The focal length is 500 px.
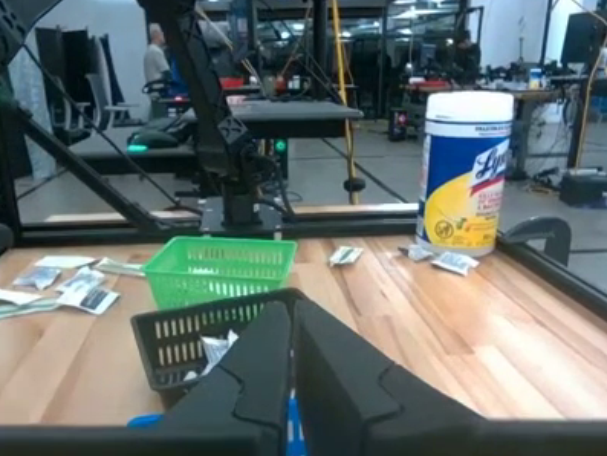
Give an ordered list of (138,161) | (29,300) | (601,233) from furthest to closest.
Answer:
(601,233) → (138,161) → (29,300)

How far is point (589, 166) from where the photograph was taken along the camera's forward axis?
12.664 ft

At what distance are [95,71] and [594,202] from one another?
3633 mm

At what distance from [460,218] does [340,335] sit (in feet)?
2.038

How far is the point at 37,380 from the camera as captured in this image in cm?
39.6

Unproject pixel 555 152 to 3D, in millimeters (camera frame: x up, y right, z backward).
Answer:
(583, 1936, -4065)

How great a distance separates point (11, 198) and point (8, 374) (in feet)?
1.305

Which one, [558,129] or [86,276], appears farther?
[558,129]

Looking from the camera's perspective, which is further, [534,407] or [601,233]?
[601,233]

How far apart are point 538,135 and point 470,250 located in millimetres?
3937

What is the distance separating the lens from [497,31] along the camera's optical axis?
4.509m

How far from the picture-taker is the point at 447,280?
623 millimetres

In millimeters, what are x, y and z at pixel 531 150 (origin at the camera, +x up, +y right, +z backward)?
(617, 1811, -4195)

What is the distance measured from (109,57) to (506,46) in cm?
338.0

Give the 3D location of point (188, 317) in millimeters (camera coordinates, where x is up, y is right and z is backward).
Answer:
(-75, -96, -404)

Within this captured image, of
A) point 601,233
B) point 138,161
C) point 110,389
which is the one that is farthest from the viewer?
point 601,233

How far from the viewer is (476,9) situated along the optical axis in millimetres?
4475

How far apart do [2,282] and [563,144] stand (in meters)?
4.382

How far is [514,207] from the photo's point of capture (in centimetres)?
336.3

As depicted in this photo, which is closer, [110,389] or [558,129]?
[110,389]

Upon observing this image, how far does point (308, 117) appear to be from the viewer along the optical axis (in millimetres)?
1223

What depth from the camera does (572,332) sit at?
0.503 m

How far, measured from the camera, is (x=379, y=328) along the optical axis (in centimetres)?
50.4
